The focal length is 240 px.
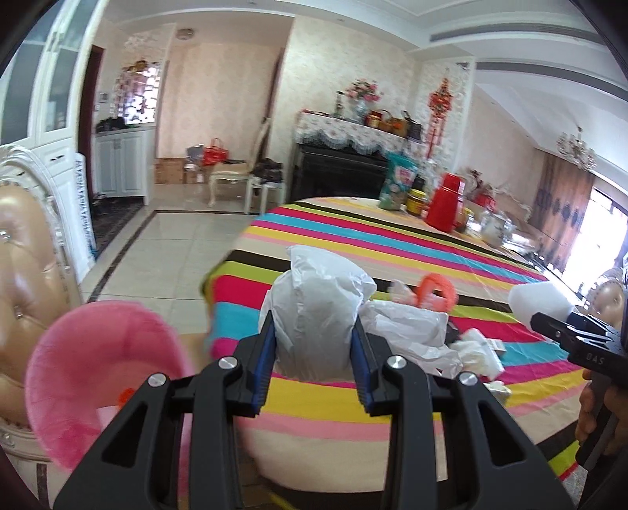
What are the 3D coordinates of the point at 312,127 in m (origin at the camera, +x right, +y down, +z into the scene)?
(-0.008, -1.316, 2.194)

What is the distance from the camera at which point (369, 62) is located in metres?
2.189

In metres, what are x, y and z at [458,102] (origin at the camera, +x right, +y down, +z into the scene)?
(1.607, -1.715, 1.894)

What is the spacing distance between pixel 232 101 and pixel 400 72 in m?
2.570

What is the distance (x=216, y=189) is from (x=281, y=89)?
1.442 metres

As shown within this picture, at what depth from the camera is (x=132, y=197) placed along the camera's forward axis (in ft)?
8.147

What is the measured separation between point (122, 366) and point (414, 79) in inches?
146.56

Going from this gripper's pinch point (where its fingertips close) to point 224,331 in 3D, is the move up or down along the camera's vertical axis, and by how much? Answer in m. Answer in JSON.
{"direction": "down", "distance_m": 0.064}

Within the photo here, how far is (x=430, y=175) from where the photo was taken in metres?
2.525

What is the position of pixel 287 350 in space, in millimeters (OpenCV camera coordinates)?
(-11, 41, 100)

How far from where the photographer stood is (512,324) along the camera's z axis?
1.327 ft

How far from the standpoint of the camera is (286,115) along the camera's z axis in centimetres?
236.0

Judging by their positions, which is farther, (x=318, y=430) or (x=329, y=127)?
(x=329, y=127)

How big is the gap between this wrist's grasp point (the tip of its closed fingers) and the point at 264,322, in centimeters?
3.7

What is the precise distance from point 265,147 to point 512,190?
4881mm

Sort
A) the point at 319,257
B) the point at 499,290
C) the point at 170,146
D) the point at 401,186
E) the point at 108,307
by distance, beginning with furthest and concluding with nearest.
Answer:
the point at 170,146 > the point at 401,186 > the point at 499,290 > the point at 108,307 > the point at 319,257

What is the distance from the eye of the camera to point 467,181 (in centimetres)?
310.8

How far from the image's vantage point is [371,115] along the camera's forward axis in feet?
7.732

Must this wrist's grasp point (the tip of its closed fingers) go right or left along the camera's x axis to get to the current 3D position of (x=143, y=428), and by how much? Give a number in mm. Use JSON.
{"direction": "left", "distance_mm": 47}

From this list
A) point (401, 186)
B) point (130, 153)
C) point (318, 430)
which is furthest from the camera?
point (130, 153)

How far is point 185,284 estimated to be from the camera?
145.5 cm

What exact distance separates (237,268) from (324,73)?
9.131 ft

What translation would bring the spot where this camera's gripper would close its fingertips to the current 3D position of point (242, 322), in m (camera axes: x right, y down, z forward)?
(-0.097, 0.054, 0.185)

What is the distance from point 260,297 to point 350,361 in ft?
0.933

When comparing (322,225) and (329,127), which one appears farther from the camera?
(329,127)

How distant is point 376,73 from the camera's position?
2279mm

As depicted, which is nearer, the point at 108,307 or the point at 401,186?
the point at 108,307
